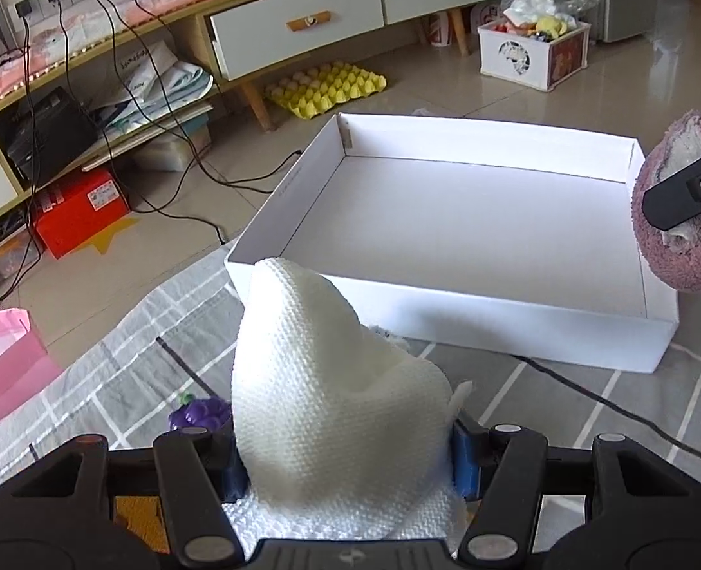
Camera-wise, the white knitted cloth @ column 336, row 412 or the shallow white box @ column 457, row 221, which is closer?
the white knitted cloth
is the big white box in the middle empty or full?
empty
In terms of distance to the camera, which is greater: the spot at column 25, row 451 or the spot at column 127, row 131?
the spot at column 127, row 131
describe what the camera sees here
A black gripper holds a white textured cloth over a grey checked cover, with a shallow white box in front and a cabinet, cables and assorted items on the tiled floor behind.
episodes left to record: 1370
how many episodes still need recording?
There are 1370 episodes left to record.
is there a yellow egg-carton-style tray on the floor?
yes, near the cabinet
